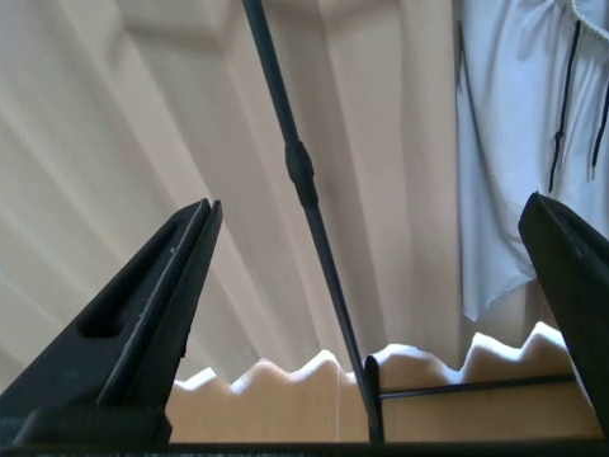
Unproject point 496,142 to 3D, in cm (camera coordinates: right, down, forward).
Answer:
(28.8, -12.9, 59.8)

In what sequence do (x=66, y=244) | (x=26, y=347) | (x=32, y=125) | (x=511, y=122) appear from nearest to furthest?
1. (x=511, y=122)
2. (x=32, y=125)
3. (x=66, y=244)
4. (x=26, y=347)

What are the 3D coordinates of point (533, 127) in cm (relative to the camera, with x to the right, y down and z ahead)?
(31.7, -14.0, 54.6)

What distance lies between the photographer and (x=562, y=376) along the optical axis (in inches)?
40.18

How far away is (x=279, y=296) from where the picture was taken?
1033mm

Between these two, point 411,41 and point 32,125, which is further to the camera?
point 32,125

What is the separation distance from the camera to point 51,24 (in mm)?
637

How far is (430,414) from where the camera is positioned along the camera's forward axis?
1.067m

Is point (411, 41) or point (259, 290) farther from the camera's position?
point (259, 290)

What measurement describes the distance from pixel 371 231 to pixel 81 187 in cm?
57.5

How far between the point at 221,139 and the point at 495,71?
457mm

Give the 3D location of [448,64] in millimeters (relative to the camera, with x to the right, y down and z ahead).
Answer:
(200, -230, 559)

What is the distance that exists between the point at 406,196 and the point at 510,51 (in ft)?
1.127

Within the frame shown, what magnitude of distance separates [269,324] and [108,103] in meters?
0.627

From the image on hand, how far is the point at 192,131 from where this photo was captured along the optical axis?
0.707 m

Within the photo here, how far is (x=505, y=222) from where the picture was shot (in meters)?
0.676

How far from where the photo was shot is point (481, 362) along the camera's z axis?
3.654 ft

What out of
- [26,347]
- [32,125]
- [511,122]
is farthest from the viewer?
[26,347]

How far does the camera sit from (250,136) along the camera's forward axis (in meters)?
0.776

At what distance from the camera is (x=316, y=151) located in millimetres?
751

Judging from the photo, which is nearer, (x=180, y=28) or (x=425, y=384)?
(x=180, y=28)

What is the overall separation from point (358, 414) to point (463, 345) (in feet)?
1.136

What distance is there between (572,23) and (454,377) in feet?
3.076
